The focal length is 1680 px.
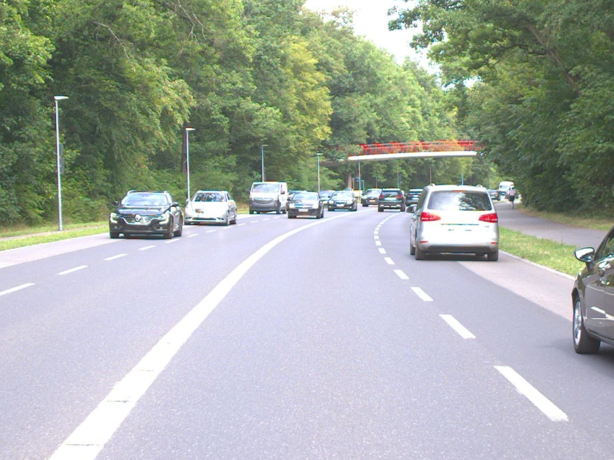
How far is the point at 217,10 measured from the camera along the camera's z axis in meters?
73.4

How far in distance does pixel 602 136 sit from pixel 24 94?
2540 centimetres

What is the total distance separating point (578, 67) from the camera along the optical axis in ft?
235

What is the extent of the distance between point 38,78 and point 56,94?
881 centimetres

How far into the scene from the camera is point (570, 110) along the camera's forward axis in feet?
255

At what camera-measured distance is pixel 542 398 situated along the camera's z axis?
40.8 feet

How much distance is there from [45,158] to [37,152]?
0.74m

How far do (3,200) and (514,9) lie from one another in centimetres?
2361

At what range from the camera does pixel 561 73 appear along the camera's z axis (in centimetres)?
7893

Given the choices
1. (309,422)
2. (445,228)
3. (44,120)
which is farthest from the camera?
(44,120)

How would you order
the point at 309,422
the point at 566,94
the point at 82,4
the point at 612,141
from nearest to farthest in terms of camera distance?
1. the point at 309,422
2. the point at 612,141
3. the point at 82,4
4. the point at 566,94

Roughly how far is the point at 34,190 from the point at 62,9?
26.3ft

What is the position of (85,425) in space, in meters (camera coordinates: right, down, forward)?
(-1.40, 1.23, 10.60)

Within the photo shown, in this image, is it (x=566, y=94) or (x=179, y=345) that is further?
(x=566, y=94)

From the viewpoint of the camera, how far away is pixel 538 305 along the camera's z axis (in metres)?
22.5

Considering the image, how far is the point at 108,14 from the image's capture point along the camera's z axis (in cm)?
7297

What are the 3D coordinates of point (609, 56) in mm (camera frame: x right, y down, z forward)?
(13762, -7825, 76209)

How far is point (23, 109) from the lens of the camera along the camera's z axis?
67.3m

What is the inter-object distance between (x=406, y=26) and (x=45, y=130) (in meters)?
17.6

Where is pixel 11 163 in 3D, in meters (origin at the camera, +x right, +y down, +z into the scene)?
(-11.57, -2.60, 65.70)

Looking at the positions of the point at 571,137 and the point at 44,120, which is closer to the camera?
the point at 44,120

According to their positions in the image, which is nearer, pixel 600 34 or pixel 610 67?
pixel 600 34

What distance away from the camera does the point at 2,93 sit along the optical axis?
223ft
